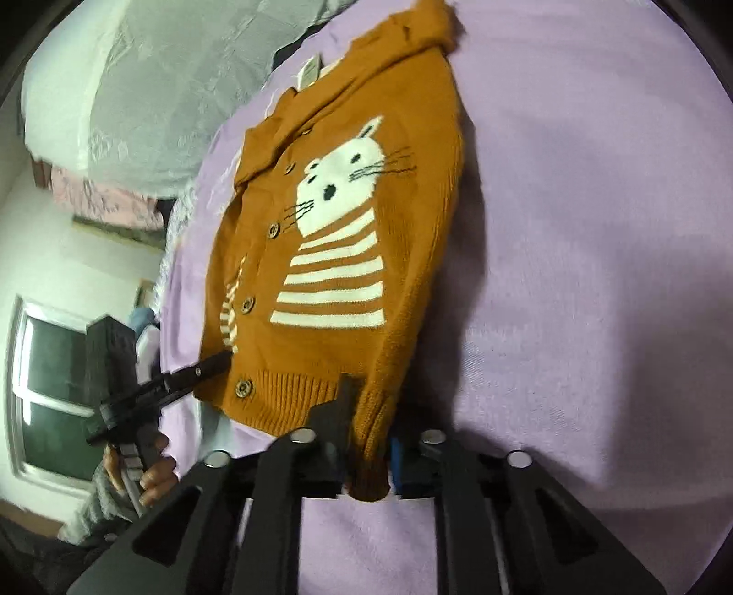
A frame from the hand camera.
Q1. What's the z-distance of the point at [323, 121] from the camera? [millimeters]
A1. 208 mm, roughly.

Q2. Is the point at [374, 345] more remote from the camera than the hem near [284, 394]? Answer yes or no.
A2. no

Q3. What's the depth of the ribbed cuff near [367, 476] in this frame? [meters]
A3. Maybe 0.085 m.

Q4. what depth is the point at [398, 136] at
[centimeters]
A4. Around 13.0 cm.

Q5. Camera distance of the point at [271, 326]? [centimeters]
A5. Estimated at 16.1 cm.

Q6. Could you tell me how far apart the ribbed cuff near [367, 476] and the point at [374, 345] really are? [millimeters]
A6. I'd say 52 mm.

